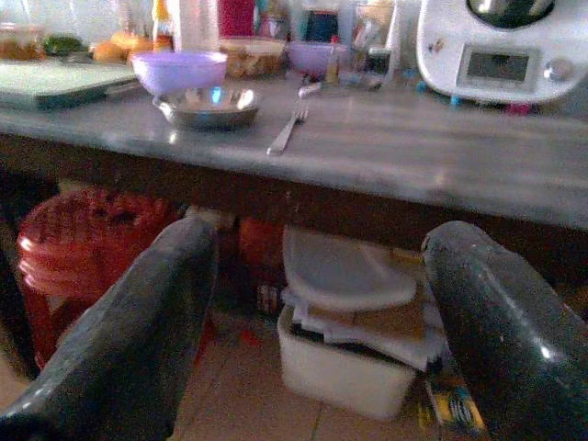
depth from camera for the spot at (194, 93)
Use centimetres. ~50.9 centimetres
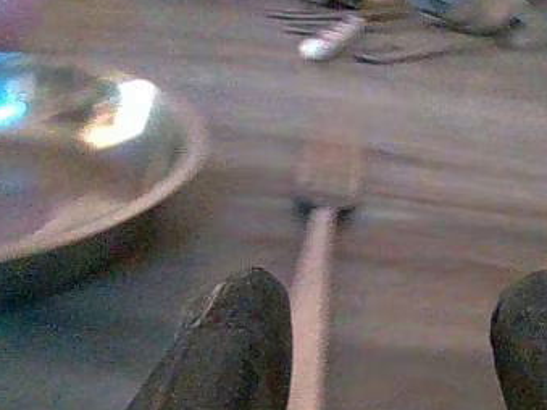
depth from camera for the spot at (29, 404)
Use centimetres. ~14.6 centimetres
